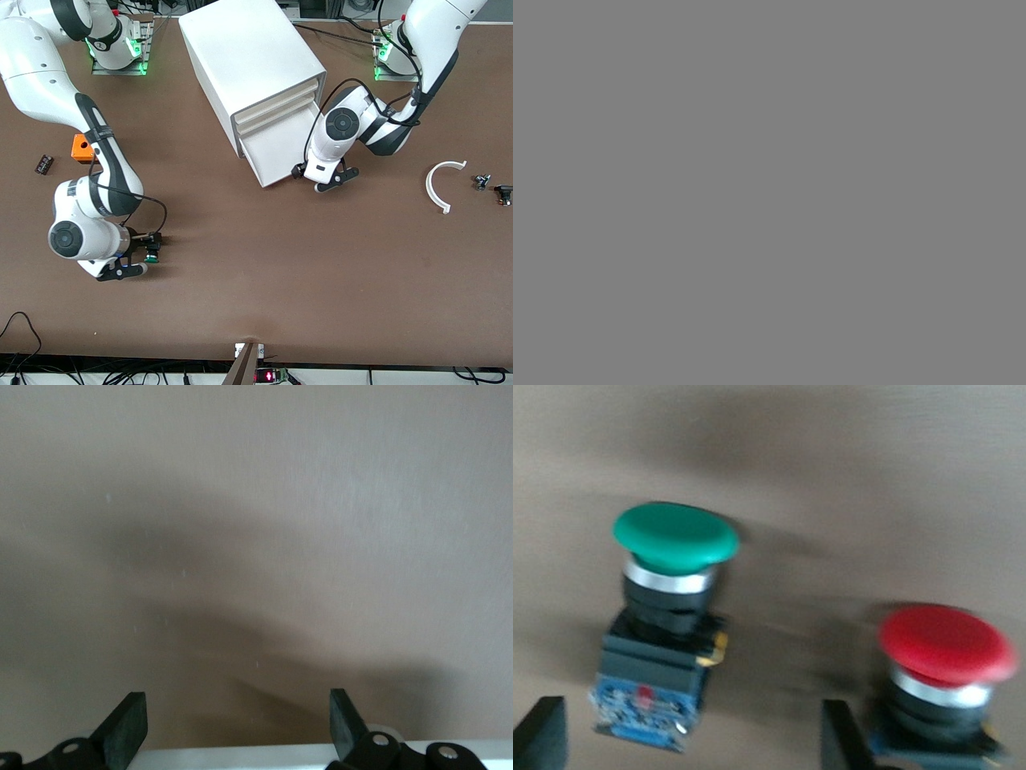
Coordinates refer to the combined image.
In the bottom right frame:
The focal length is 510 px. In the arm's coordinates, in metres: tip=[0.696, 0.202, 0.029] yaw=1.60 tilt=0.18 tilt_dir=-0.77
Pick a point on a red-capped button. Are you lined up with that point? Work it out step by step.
Red-capped button: pixel (943, 671)
Where the gripper would land: (701, 708)
Offset right in the image ≈ 0.076 m
Offset up in the image ≈ 0.021 m
Image right, in the arm's axes = (cos(yaw), sin(yaw)) = (cos(1.60), sin(1.60)) = (-0.029, 1.000)
Image up, in the arm's axes = (-sin(yaw), cos(yaw)) = (-1.000, -0.029)
Move = offset right · image right + offset up · image up = 0.076 · (-0.029, 1.000) + 0.021 · (-1.000, -0.029) = (-0.023, 0.075) m
Goal = tip + move = (0.696, 0.202) + (-0.023, 0.075) = (0.673, 0.277) m
Distance to move = √((-0.023)² + 0.075²) = 0.078 m
Lined up (within 0.02 m)? 0.078 ≥ 0.02, so no
